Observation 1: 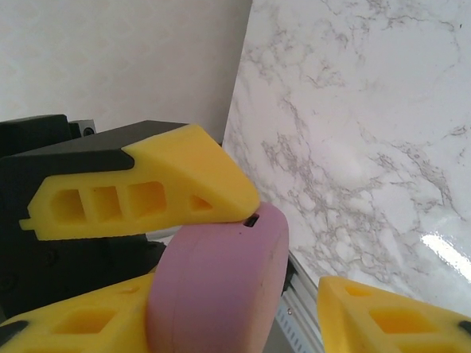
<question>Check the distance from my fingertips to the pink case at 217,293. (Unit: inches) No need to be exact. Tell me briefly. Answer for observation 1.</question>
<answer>1 inch away.</answer>
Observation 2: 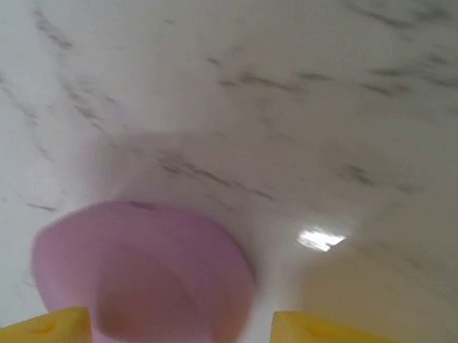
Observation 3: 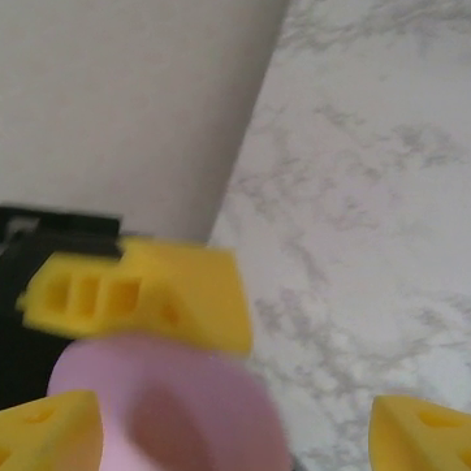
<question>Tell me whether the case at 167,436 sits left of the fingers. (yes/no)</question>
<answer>Yes.</answer>
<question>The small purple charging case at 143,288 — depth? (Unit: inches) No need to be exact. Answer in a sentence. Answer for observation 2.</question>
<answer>The camera is 3 inches from the small purple charging case at 143,288.</answer>
